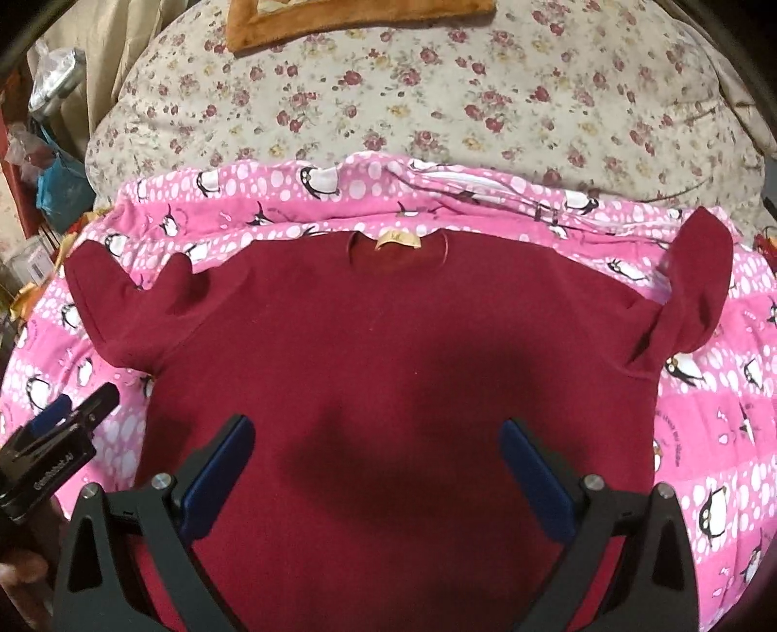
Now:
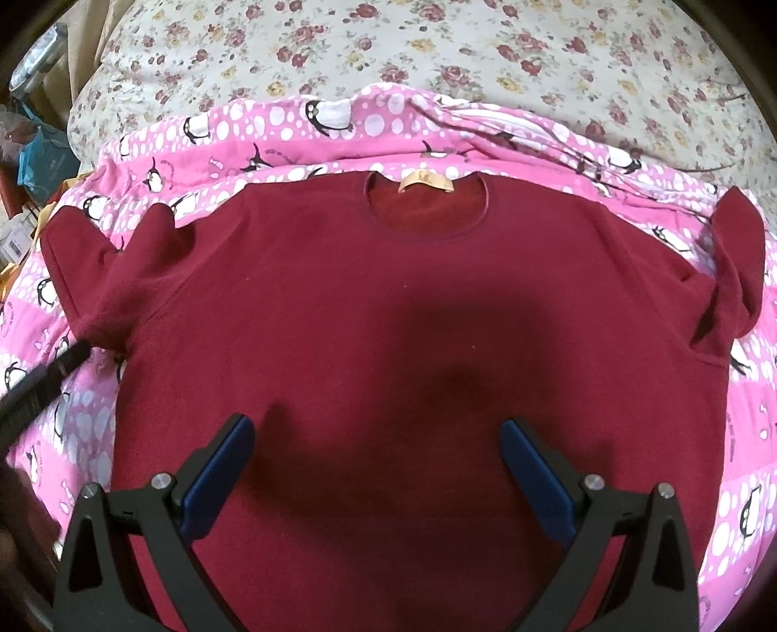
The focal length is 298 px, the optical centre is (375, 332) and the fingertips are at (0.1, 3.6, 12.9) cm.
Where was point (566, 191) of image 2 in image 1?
[521, 239]
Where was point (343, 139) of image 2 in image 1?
[332, 201]
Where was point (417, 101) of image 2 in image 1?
[393, 167]
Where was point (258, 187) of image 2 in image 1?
[261, 243]
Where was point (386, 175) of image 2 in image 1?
[366, 234]
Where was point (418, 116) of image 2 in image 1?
[393, 180]
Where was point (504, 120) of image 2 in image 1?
[466, 180]
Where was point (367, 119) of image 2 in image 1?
[351, 184]
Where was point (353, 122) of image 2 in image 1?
[340, 187]
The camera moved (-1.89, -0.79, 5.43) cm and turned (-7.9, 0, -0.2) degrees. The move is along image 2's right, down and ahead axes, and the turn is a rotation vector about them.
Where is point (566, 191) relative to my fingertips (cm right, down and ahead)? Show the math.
Match in image 1: (521, 239)
Lens distortion: too large to triangulate
Estimated depth ≈ 21.6 cm
Right of the camera ≈ 18.2 cm
Down from the camera ≈ -13.3 cm
Offset = (right, down, depth) − fingertips = (18.2, -13.3, 21.6) − (0.1, 3.6, 12.9) = (18.1, -16.9, 8.7) cm
Would the fingertips close on that exact spot? no
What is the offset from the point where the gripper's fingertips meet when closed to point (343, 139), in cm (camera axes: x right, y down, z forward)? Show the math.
Match in image 1: (332, 201)
Lens distortion: too large to triangulate
Estimated depth ≈ 24.9 cm
Right of the camera ≈ -3.1 cm
Down from the camera ≈ -19.1 cm
Offset = (right, down, depth) − fingertips = (-3.1, -19.1, 24.9) − (0.1, 3.6, 12.9) = (-3.2, -22.7, 12.0) cm
Would the fingertips close on that exact spot? no
